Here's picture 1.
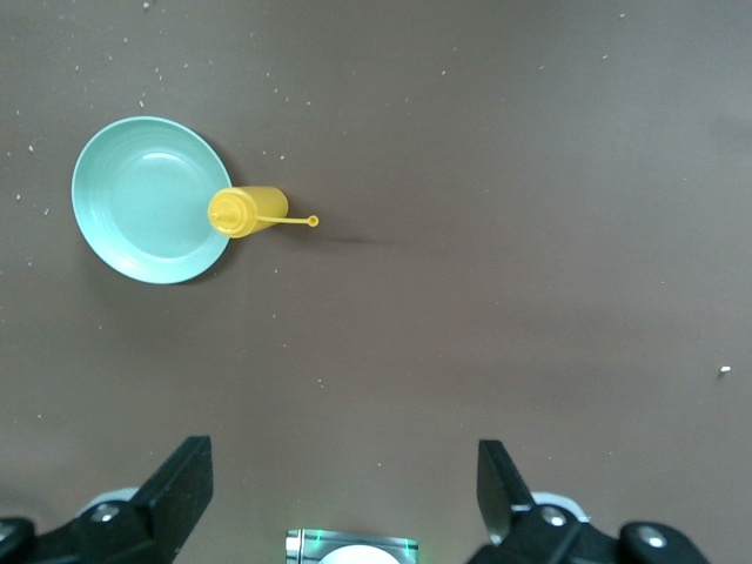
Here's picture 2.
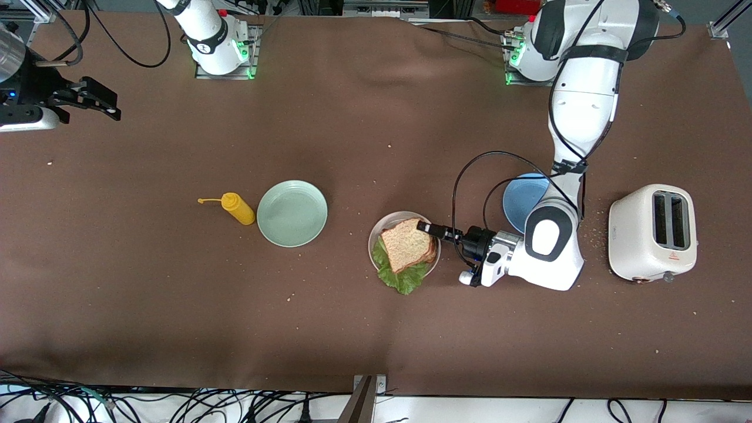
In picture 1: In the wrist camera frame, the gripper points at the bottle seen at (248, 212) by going up.
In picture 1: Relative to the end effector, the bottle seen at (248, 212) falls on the left.
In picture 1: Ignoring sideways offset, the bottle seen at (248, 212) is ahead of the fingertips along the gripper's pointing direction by 0.28 metres.
